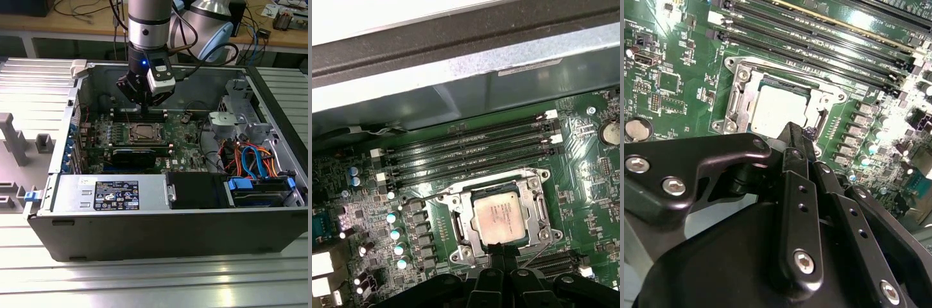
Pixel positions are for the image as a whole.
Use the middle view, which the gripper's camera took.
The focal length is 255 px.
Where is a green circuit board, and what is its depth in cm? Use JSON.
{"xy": [590, 212], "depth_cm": 22.6}
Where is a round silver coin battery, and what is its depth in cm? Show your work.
Location: (611, 133)
Edge pixels: (612, 119), (612, 145)
Size in pixels = 145 - 119 = 26 px
True size ≈ 2.2 cm
Distance = focal length * true size / size in pixels = 255 * 2.2 / 26 = 21.6 cm
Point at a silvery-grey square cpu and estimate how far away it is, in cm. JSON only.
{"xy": [499, 217], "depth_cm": 21.8}
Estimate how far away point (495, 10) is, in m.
0.073
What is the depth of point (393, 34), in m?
0.073
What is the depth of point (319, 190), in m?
0.216
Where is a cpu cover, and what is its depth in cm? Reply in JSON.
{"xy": [534, 192], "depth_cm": 22.2}
